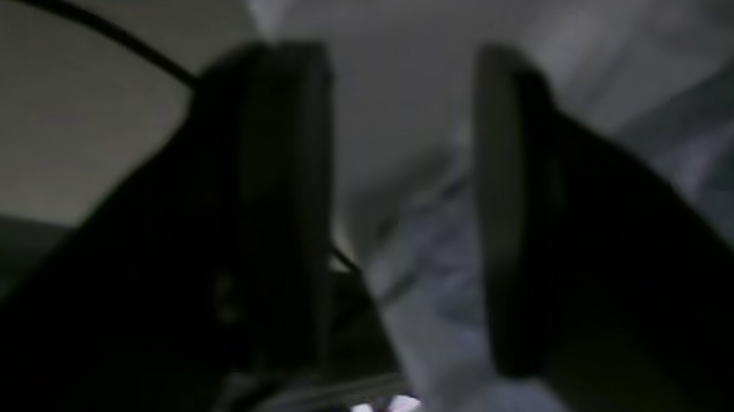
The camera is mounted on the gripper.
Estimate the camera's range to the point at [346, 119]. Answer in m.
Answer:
0.276 meters or so.
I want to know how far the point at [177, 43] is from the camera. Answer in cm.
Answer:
127.8 centimeters, roughly.
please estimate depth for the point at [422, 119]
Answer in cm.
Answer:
Looks like 26.7 centimeters.
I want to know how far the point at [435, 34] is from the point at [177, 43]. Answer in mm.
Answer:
Straight line: 1084 millimeters.
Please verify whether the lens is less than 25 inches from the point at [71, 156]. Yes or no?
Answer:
no
